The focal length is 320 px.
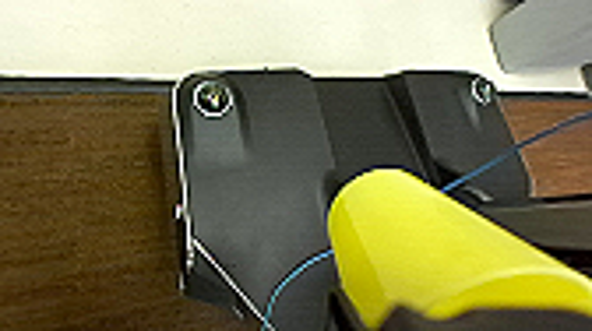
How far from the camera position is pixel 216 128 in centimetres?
46.3

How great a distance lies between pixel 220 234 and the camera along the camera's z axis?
41.6 cm

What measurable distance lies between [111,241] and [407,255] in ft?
2.18

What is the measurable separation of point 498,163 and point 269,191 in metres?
0.46

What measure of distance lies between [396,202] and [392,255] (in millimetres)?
36

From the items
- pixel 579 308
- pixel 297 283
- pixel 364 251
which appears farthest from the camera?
pixel 297 283

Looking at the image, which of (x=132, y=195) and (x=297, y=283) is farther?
(x=132, y=195)

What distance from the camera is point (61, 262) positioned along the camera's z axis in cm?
60.8

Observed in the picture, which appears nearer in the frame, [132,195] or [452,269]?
[452,269]

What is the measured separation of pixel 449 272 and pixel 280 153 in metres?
0.38

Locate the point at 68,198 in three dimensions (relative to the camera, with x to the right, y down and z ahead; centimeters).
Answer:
(-45.2, 6.6, 63.6)

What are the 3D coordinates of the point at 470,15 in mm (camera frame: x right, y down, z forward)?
(553, -476, 1012)

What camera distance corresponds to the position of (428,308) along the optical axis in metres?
0.11

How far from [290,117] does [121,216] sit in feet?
1.38

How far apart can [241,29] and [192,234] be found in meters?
0.57

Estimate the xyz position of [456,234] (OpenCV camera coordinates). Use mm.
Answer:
(69, 29, 137)

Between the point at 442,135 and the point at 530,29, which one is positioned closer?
the point at 442,135

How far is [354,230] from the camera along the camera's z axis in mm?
168

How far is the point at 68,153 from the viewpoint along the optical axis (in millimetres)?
628

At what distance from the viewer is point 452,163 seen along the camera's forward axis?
580 millimetres

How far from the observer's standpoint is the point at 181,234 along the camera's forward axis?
425 millimetres

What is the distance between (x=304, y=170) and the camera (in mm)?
483

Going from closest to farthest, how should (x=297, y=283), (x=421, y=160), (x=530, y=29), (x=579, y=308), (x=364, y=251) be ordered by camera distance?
(x=579, y=308) < (x=364, y=251) < (x=297, y=283) < (x=421, y=160) < (x=530, y=29)
